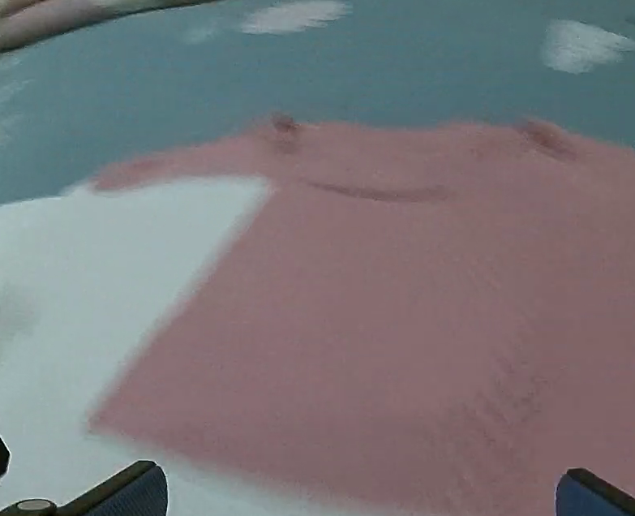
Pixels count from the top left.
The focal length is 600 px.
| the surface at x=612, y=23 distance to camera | 52.4 cm |
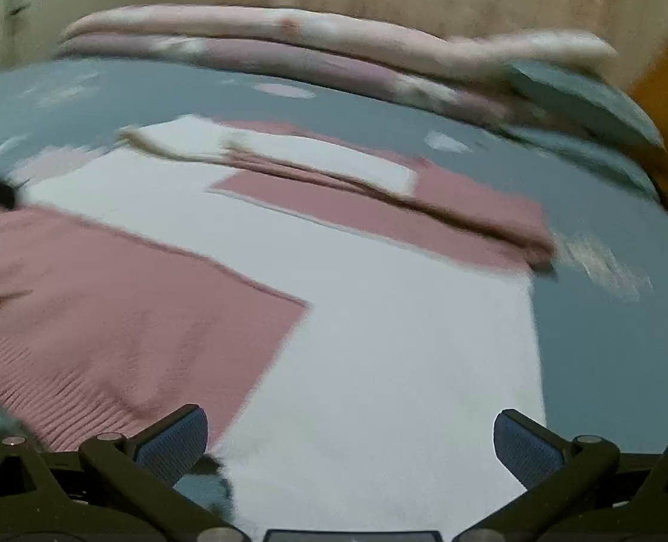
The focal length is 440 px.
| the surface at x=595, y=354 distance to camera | 27.5 cm |
